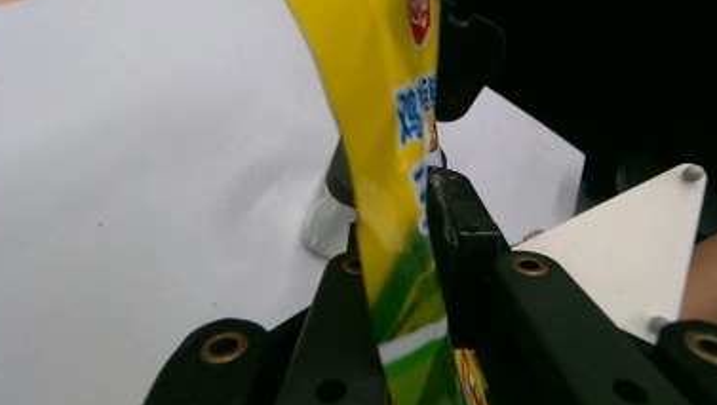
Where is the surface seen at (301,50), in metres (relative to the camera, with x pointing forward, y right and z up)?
(0.426, -0.058, 0.157)

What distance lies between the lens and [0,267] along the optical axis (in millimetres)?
229

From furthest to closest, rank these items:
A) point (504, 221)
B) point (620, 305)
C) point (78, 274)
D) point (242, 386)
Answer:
point (504, 221) → point (78, 274) → point (620, 305) → point (242, 386)

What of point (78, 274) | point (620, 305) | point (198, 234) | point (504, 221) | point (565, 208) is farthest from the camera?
point (565, 208)

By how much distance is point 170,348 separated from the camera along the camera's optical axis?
0.234 metres

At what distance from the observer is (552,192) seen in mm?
439

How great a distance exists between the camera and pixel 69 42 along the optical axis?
330 mm

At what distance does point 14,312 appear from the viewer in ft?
0.720

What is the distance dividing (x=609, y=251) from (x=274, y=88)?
0.324m

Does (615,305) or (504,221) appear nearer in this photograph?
(615,305)

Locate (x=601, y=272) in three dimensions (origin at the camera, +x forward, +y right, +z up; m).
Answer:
(0.113, 0.068, -0.020)

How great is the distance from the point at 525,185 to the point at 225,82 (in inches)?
12.34

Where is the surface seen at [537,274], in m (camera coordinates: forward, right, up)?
(0.070, 0.031, -0.012)

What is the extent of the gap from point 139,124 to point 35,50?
3.86 inches

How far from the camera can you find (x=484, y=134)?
1.492ft

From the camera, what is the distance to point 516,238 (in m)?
0.380

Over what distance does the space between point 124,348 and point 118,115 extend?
0.172 meters

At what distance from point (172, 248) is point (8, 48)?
200 mm

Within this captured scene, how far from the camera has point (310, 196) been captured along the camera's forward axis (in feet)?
1.070

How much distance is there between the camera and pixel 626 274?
0.116 m

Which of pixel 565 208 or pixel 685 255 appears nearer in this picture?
pixel 685 255

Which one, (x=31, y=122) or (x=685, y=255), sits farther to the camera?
(x=31, y=122)

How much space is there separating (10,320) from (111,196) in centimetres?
8.6
